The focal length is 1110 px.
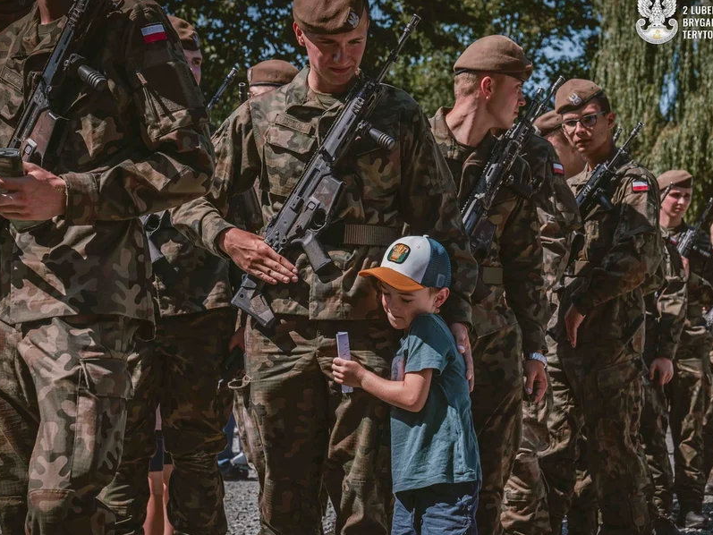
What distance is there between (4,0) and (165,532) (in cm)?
297

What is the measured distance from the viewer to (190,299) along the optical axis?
516 centimetres

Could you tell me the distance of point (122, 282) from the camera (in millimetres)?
3173

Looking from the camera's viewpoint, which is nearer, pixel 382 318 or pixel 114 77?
pixel 114 77

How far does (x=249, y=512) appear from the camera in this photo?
27.0 feet

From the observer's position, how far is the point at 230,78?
599 centimetres

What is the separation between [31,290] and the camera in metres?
3.14

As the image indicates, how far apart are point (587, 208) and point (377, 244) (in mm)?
2881

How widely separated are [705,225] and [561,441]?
15523 millimetres

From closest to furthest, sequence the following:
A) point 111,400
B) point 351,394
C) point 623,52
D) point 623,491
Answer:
point 111,400
point 351,394
point 623,491
point 623,52

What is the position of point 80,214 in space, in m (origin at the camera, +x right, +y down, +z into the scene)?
(-0.75, -0.15, 3.01)

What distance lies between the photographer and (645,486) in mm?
6176

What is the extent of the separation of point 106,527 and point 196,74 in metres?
2.86

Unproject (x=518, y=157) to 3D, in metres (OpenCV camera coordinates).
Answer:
(0.74, -0.50, 5.11)

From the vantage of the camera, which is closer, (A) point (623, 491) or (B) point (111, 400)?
(B) point (111, 400)

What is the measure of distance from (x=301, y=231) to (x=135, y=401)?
1.51 m

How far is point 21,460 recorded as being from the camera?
322cm

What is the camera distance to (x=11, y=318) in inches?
124

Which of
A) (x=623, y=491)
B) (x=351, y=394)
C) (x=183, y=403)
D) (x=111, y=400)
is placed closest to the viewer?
(x=111, y=400)

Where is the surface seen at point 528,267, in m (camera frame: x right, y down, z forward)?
(0.80, 0.00, 5.16)

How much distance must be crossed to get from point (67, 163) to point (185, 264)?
206cm

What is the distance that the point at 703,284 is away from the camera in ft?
32.5

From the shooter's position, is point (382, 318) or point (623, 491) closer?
point (382, 318)
